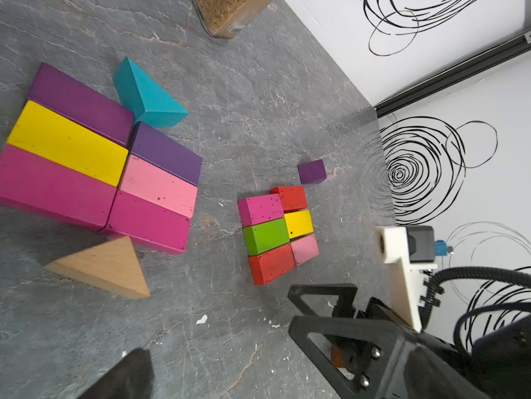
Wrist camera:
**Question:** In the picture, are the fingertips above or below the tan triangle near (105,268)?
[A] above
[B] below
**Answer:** [B]

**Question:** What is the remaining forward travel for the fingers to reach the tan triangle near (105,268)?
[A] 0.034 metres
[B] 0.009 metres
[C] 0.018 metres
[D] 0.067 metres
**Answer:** [D]

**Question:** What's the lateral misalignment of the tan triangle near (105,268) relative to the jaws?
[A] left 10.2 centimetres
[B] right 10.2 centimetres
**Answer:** [A]

